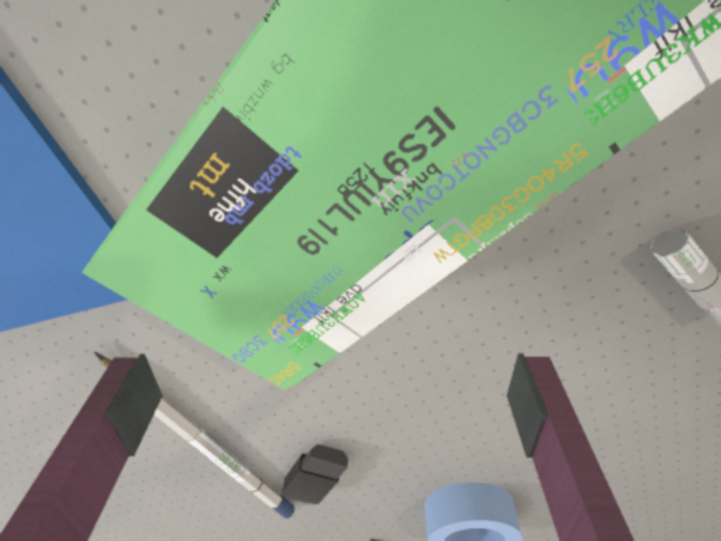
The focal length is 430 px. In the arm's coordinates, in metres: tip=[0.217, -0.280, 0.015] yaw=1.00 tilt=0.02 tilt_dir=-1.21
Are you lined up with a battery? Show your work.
Battery: pixel (690, 269)
Going straight down, the gripper lands at: (338, 306)
Gap right in the picture ≈ 0.105 m
Gap up in the picture ≈ -0.008 m (as if seen from straight overhead; perspective puts the point's pixel above the landing spot)
Picture right, in the arm's axes = (cos(yaw), sin(yaw)) = (cos(1.00), sin(1.00)) = (0.540, 0.841)
Picture up, in the arm's axes = (-sin(yaw), cos(yaw)) = (-0.841, 0.540)
Move = gap right × picture right + gap up × picture up = 0.105 × (0.540, 0.841) + (-0.008) × (-0.841, 0.540) = (0.063, 0.084) m
Target = tip + move = (0.217, -0.280) + (0.063, 0.084) = (0.280, -0.196) m
Distance to move = √(0.063² + 0.084²) = 0.105 m
Lined up (within 0.02 m)? 0.105 ≥ 0.02, so no
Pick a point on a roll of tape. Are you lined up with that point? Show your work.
Roll of tape: pixel (472, 513)
Going straight down, the gripper lands at: (338, 306)
Gap right in the picture ≈ 0.059 m
Gap up in the picture ≈ -0.156 m
Picture right, in the arm's axes = (cos(yaw), sin(yaw)) = (cos(1.00), sin(1.00)) = (0.540, 0.841)
Picture up, in the arm's axes = (-sin(yaw), cos(yaw)) = (-0.841, 0.540)
Move = gap right × picture right + gap up × picture up = 0.059 × (0.540, 0.841) + (-0.156) × (-0.841, 0.540) = (0.163, -0.035) m
Target = tip + move = (0.217, -0.280) + (0.163, -0.035) = (0.380, -0.315) m
Distance to move = √(0.163² + (-0.035)²) = 0.167 m
Lined up (within 0.02 m)? 0.167 ≥ 0.02, so no
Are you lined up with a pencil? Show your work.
Pencil: pixel (217, 452)
Going straight down, the gripper lands at: (338, 306)
Gap right in the picture ≈ -0.066 m
Gap up in the picture ≈ -0.121 m
Picture right, in the arm's axes = (cos(yaw), sin(yaw)) = (cos(1.00), sin(1.00)) = (0.540, 0.841)
Picture up, in the arm's axes = (-sin(yaw), cos(yaw)) = (-0.841, 0.540)
Move = gap right × picture right + gap up × picture up = -0.066 × (0.540, 0.841) + (-0.121) × (-0.841, 0.540) = (0.066, -0.121) m
Target = tip + move = (0.217, -0.280) + (0.066, -0.121) = (0.283, -0.401) m
Distance to move = √(0.066² + (-0.121)²) = 0.138 m
Lined up (within 0.02 m)? 0.138 ≥ 0.02, so no
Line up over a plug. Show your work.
Plug: pixel (314, 475)
Going straight down, the gripper lands at: (338, 306)
Gap right in the picture ≈ -0.020 m
Gap up in the picture ≈ -0.133 m
Picture right, in the arm's axes = (cos(yaw), sin(yaw)) = (cos(1.00), sin(1.00)) = (0.540, 0.841)
Picture up, in the arm's axes = (-sin(yaw), cos(yaw)) = (-0.841, 0.540)
Move = gap right × picture right + gap up × picture up = -0.020 × (0.540, 0.841) + (-0.133) × (-0.841, 0.540) = (0.101, -0.089) m
Target = tip + move = (0.217, -0.280) + (0.101, -0.089) = (0.318, -0.369) m
Distance to move = √(0.101² + (-0.089)²) = 0.135 m
Already lined up (within 0.02 m)? 0.135 ≥ 0.02, so no
